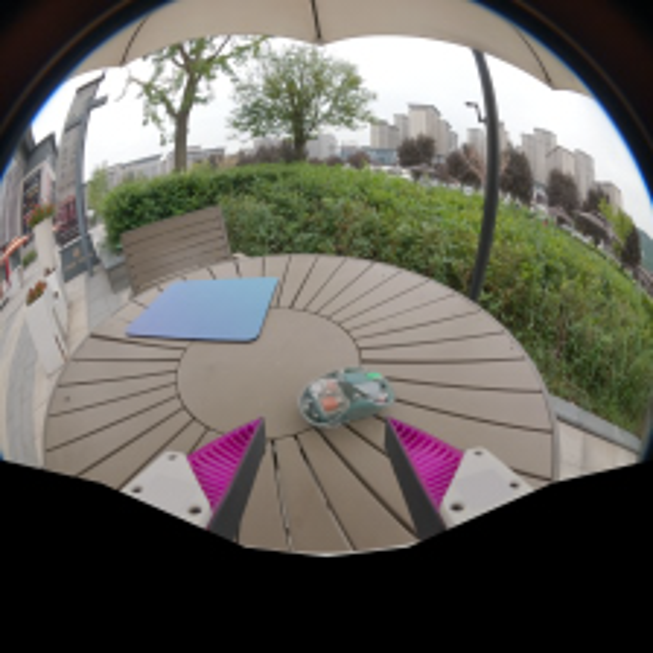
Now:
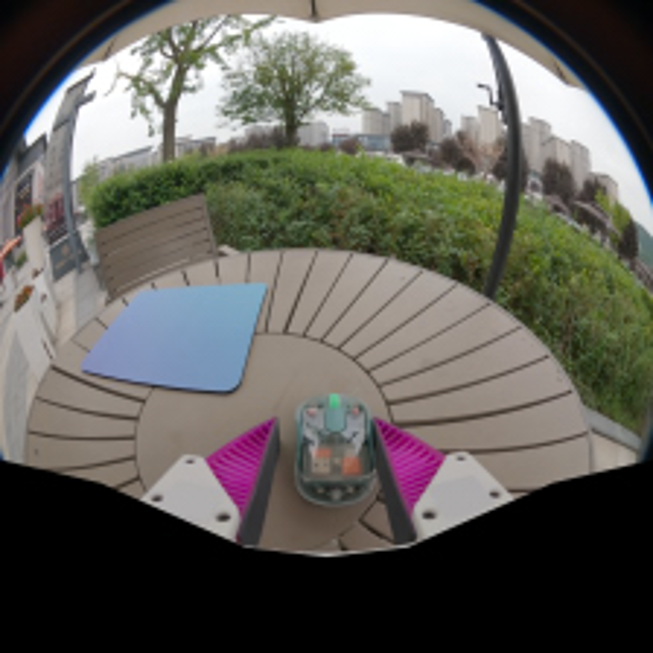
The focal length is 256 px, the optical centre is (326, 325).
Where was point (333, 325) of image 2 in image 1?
[327, 303]
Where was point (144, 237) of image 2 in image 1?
[166, 241]
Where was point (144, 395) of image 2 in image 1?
[185, 345]
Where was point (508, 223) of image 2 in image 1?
[488, 230]
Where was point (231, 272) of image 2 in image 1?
[250, 269]
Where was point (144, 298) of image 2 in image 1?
[177, 287]
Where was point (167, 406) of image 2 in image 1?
[203, 351]
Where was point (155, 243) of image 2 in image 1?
[177, 247]
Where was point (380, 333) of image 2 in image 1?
[361, 310]
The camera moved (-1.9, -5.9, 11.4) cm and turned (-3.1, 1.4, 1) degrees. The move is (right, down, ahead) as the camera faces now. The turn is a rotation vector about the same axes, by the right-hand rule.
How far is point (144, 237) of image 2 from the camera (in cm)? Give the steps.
Same point in image 1: (166, 241)
Lens distortion: too large to triangulate
Estimated depth ≈ 70.9 cm
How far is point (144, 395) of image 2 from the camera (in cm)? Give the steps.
Same point in image 1: (185, 345)
Lens distortion: too large to triangulate
Estimated depth ≈ 21.5 cm
